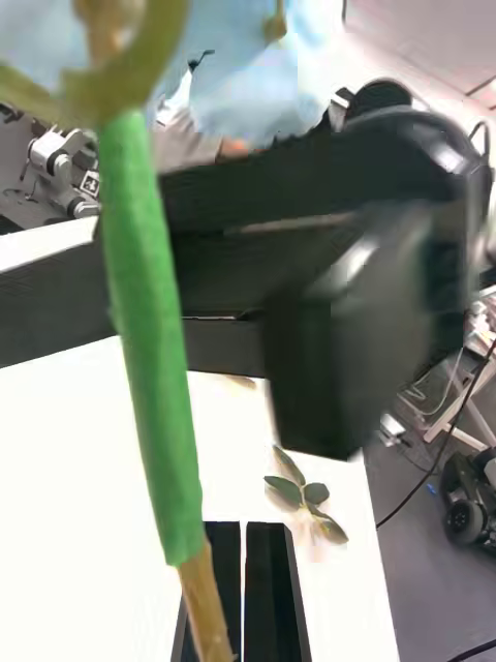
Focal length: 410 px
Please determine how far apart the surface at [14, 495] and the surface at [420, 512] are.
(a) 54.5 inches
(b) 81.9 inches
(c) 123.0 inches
(b) 81.9 inches
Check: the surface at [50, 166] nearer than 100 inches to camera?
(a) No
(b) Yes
(b) Yes
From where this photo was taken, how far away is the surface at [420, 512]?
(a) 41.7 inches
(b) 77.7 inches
(b) 77.7 inches
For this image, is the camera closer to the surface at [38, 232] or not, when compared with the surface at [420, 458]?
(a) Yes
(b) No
(a) Yes
